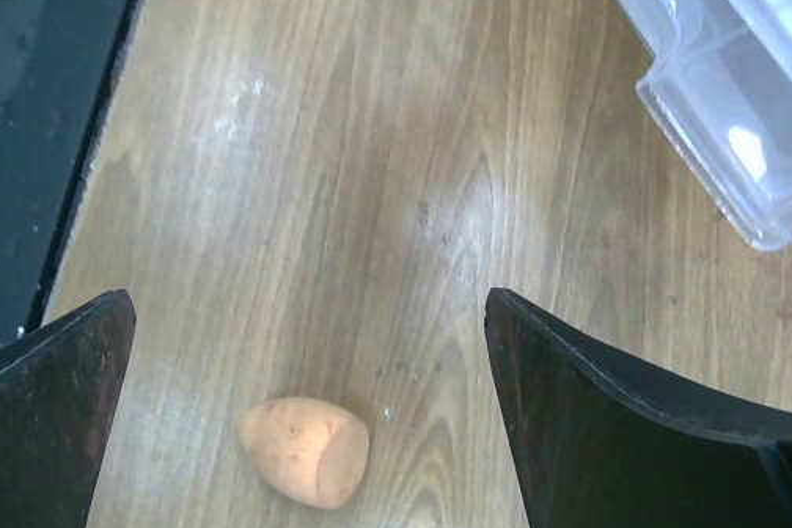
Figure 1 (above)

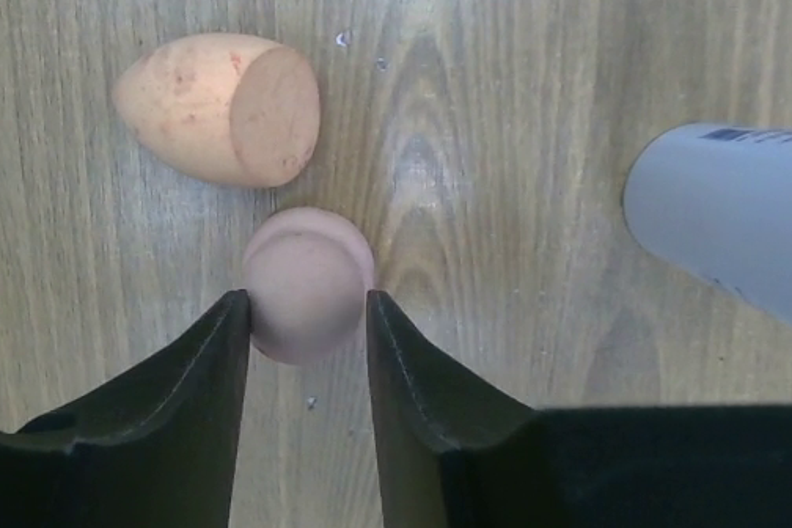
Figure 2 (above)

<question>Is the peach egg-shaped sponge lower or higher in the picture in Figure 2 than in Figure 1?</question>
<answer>Higher</answer>
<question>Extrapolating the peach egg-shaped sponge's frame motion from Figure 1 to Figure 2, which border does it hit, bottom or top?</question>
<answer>Top</answer>
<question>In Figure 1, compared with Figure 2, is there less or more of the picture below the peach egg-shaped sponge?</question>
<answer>Less</answer>
